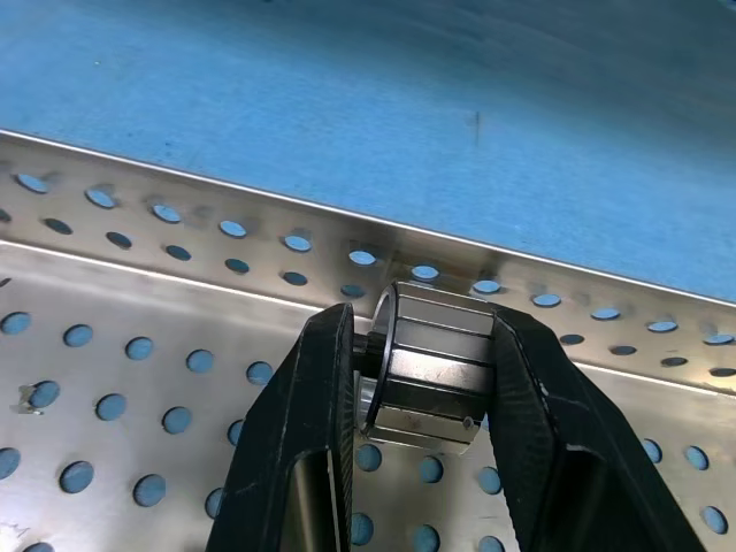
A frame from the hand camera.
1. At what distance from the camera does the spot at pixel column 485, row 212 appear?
15.2 centimetres
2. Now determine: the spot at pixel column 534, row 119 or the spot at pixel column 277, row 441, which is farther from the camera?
The spot at pixel column 534, row 119
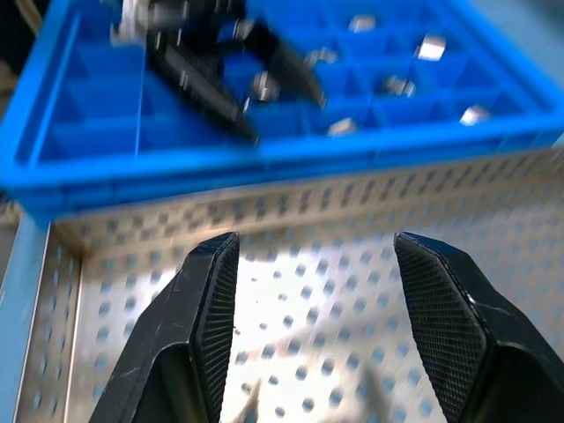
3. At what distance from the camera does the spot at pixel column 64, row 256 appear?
19.3 centimetres
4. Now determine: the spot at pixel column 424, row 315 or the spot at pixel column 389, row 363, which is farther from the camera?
The spot at pixel column 389, row 363
